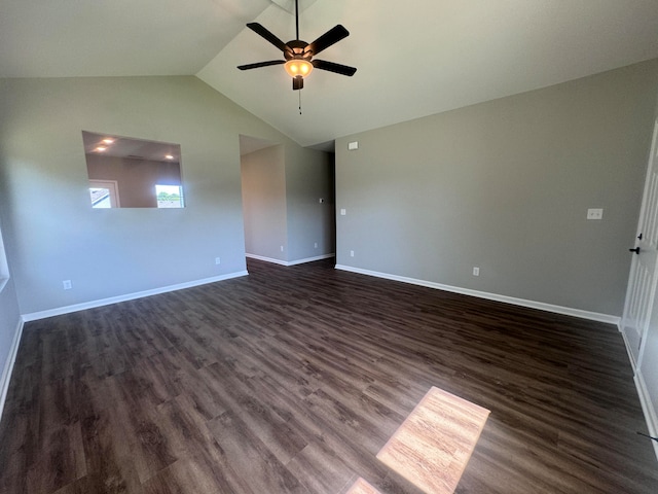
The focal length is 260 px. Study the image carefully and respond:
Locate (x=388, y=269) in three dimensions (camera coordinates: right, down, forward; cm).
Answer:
(107, 40, 475)

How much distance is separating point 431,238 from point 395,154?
1516mm

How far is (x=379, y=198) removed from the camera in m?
4.69

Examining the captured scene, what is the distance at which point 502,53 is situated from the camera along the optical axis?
2.71 meters

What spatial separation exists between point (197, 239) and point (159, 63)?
250 centimetres

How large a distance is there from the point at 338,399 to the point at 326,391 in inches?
4.8

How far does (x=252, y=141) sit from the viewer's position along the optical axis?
535 centimetres

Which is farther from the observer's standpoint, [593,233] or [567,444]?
[593,233]

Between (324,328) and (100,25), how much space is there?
11.8 feet

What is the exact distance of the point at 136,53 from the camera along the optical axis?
302cm

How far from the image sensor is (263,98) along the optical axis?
434 cm

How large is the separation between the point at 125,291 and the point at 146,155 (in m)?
3.96

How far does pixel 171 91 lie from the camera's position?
396 cm

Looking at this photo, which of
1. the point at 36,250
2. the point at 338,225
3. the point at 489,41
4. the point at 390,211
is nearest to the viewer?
the point at 489,41

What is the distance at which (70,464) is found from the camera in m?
1.35

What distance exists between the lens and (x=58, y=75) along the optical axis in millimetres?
3047

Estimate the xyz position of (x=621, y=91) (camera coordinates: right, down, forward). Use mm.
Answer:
(2909, -1549, 2604)

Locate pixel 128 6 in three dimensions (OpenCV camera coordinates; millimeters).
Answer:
(-1757, -2099, 2289)

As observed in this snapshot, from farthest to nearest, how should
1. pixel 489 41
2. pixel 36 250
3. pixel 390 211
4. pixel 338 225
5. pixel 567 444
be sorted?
pixel 338 225
pixel 390 211
pixel 36 250
pixel 489 41
pixel 567 444

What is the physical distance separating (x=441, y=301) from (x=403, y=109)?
285 centimetres

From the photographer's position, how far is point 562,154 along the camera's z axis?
296 centimetres

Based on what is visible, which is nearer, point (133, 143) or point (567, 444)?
point (567, 444)

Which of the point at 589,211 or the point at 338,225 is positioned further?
the point at 338,225
